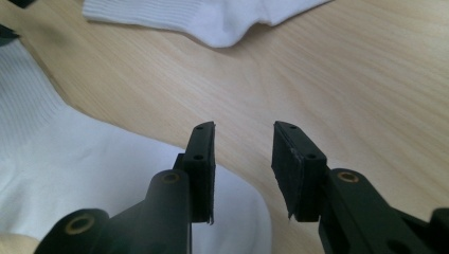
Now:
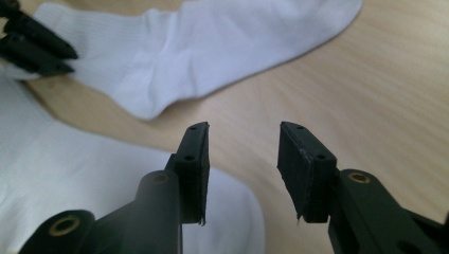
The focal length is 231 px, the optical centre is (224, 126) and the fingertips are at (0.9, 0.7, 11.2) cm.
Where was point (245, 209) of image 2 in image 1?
[251, 207]
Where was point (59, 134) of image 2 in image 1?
[69, 119]
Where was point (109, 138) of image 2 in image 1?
[117, 126]
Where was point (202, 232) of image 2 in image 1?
[211, 231]
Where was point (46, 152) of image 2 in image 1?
[54, 137]
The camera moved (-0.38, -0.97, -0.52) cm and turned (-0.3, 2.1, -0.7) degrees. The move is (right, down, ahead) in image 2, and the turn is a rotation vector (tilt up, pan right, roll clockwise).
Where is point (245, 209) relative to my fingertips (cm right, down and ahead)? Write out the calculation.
Match in image 1: (251, 207)
Lens distortion: small
Corrected for the turn = (251, 207) rotated by (0.3, -2.1, 0.7) degrees = (241, 206)
Shift in x = 241 - 245 = -4 px, too small to triangulate
Depth by eye ≈ 14.4 cm
Right of the camera = (x - centre x) × depth / focal length = (245 - 224) × 14.4 / 231 = 1.3 cm
Down from the camera = (y - centre y) × depth / focal length = (209 - 126) × 14.4 / 231 = 5.2 cm
From the fingertips = (right, down, depth) - fingertips = (1.3, 5.2, 14.4) - (0.9, 0.7, 11.2) = (0.4, 4.5, 3.2) cm
If I closed now, would that point be between the fingertips? no
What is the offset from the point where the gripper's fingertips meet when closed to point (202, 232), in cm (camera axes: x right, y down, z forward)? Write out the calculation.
Match in image 1: (211, 231)
Lens distortion: small
Corrected for the turn = (211, 231) rotated by (0.3, -2.1, 0.7) degrees = (201, 230)
Shift in y = 230 - 232 = -2 px, too small to triangulate
Depth by eye ≈ 14.2 cm
Right of the camera = (x - centre x) × depth / focal length = (202 - 224) × 14.2 / 231 = -1.4 cm
Down from the camera = (y - centre y) × depth / focal length = (232 - 126) × 14.2 / 231 = 6.5 cm
From the fingertips = (right, down, depth) - fingertips = (-1.4, 6.5, 14.2) - (0.9, 0.7, 11.2) = (-2.3, 5.8, 3.0) cm
If I closed now, would that point be between the fingertips? no
